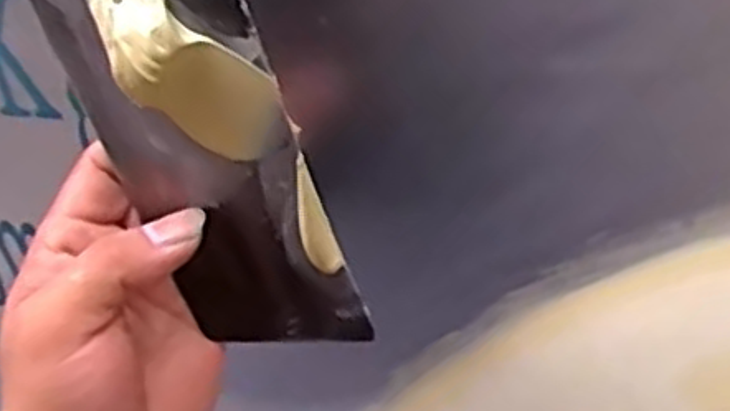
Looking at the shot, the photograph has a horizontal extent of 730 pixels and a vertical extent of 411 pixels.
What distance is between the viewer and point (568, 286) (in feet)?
1.173

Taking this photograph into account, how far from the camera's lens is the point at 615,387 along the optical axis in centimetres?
36.2

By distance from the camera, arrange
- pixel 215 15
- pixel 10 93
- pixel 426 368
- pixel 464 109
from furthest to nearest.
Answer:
pixel 426 368 → pixel 10 93 → pixel 464 109 → pixel 215 15

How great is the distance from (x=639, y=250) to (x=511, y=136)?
6.1 cm

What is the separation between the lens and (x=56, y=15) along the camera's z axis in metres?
0.311

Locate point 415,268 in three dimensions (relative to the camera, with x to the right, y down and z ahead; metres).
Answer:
(0.020, 0.025, 0.391)

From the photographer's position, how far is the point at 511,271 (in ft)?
1.200

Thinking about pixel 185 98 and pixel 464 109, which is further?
pixel 464 109

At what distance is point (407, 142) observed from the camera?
1.160 feet

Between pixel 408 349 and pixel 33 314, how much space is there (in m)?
0.163

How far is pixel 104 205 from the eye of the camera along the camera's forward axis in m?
0.339

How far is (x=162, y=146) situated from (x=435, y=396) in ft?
0.568

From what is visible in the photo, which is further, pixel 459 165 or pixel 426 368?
pixel 426 368

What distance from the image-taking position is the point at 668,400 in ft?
1.152

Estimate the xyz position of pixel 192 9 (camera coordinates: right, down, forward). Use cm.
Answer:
(-4.9, -5.6, 28.9)

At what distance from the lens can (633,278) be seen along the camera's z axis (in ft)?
1.128

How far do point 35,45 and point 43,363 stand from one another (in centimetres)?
11.9

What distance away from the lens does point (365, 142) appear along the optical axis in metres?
0.365

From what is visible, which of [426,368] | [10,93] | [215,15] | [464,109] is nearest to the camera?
[215,15]

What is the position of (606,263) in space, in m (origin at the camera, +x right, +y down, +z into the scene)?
(0.087, 0.021, 0.347)

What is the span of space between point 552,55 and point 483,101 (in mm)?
29

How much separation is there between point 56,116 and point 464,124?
0.154 metres

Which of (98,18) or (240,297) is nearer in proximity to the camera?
(98,18)
